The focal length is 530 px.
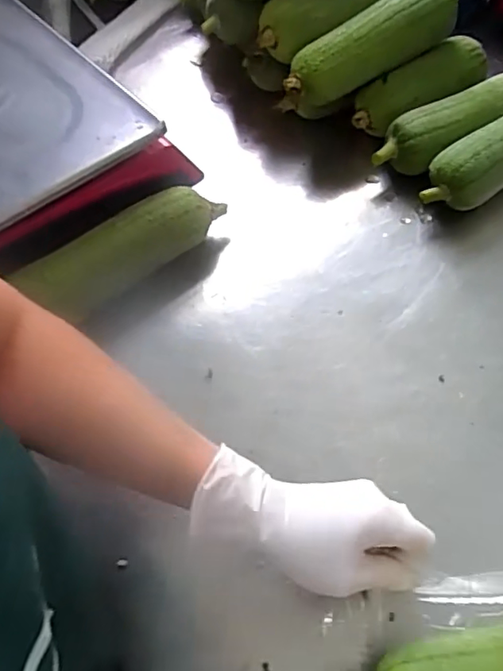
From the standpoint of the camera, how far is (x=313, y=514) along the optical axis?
0.336 meters

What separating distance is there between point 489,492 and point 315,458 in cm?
13.9

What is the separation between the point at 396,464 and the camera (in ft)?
1.390

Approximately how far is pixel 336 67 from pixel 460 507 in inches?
17.22

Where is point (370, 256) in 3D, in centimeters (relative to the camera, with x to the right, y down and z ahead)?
(12.3, -8.1, 52.6)

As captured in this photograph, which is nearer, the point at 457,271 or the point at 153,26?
the point at 457,271

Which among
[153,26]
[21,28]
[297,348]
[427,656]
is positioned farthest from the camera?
[153,26]

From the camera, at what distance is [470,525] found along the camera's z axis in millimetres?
390

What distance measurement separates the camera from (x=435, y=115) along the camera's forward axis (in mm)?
526

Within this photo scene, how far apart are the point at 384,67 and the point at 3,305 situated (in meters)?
0.457

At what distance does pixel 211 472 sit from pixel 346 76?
1.393 feet

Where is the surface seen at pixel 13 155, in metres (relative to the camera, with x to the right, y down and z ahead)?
(-0.203, -0.159, 0.492)

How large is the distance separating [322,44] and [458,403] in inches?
15.14

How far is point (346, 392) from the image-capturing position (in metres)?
0.459

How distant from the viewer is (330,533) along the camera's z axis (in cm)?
32.8

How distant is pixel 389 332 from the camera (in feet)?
1.568

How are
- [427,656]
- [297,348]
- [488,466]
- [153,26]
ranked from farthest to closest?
1. [153,26]
2. [297,348]
3. [488,466]
4. [427,656]

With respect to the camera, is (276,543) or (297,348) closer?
(276,543)

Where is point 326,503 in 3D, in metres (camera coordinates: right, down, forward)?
(0.050, 0.106, 0.344)

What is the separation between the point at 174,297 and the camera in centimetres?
52.0

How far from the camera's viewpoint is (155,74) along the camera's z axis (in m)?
0.734

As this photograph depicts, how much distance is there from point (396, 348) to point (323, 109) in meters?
0.315
